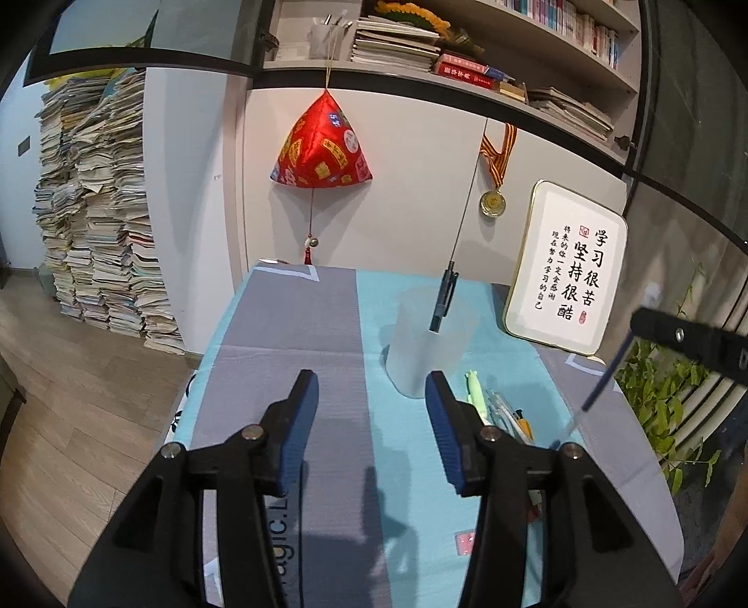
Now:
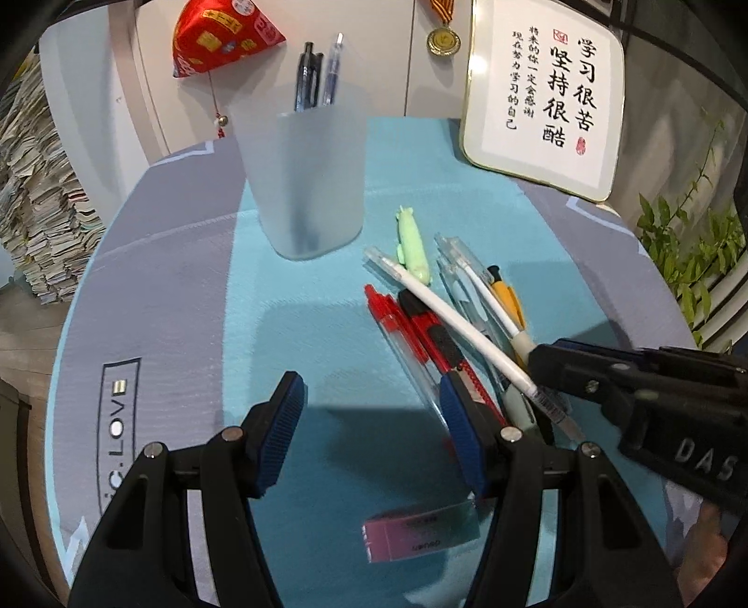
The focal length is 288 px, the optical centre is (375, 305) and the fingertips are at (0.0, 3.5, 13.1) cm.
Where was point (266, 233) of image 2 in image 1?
[389, 376]
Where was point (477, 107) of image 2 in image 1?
[519, 293]
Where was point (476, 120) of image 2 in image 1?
[517, 302]
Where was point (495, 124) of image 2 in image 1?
[528, 305]
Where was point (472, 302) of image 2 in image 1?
[508, 431]
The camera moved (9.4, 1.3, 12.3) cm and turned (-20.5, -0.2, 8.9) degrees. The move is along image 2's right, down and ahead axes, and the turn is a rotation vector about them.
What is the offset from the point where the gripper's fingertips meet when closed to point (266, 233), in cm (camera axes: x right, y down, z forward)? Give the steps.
Match in image 1: (389, 376)
Lens distortion: too large to triangulate
Depth ≈ 17.6 cm
Right of the camera ≈ -7.2 cm
Down from the camera ≈ -4.7 cm
Offset = (right, down, depth) − fingertips = (-7.2, -4.7, 17.6) − (0.0, 3.5, 13.1) = (-7.2, -8.2, 4.5) cm
If I closed now, would that point be between the fingertips? no
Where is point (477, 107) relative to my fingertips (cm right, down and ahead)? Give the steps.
Match in image 1: (519, 293)
Lens distortion: too large to triangulate
Depth ≈ 21.6 cm
Right of the camera ≈ 9.8 cm
Down from the camera ≈ -19.1 cm
Offset = (right, down, depth) − fingertips = (9.8, -19.1, 21.6) − (0.0, 3.5, 13.1) = (9.8, -22.6, 8.5) cm
If I closed now, would that point be between the fingertips? no
